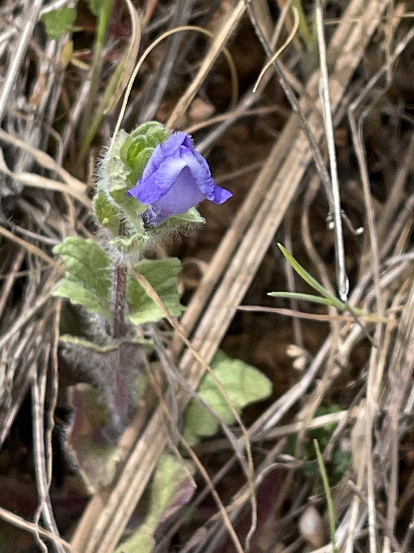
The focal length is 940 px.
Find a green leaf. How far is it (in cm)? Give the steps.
Pixel: (86, 440)
Edge pixels: (82, 383), (99, 489)
Span in pixels = sqrt((99 - 82)^2 + (489 - 383)^2) = 107 px
True span: about 1.8 cm
Depth = focal length * true span / span in pixels = 940 * 1.8 / 107 = 15.8 cm
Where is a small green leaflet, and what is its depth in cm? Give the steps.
Pixel: (236, 390)
Edge pixels: (182, 435), (253, 366)
Span in pixels = sqrt((253 - 182)^2 + (435 - 366)^2) = 99 px
True span: about 1.7 cm
Depth = focal length * true span / span in pixels = 940 * 1.7 / 99 = 16.1 cm
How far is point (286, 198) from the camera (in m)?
0.172
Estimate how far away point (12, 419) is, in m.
0.158
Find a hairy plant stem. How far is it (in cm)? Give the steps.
Pixel: (119, 297)
Edge pixels: (117, 338), (122, 223)
Span in pixels = sqrt((122 - 117)^2 + (338 - 223)^2) = 115 px
True span: about 1.8 cm
Depth = focal length * true span / span in pixels = 940 * 1.8 / 115 = 14.7 cm
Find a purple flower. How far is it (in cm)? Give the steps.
Pixel: (175, 181)
Edge pixels: (143, 215), (201, 155)
Span in pixels = sqrt((201 - 143)^2 + (215 - 155)^2) = 83 px
True span: about 1.1 cm
Depth = focal length * true span / span in pixels = 940 * 1.1 / 83 = 12.5 cm
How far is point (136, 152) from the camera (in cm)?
13.2
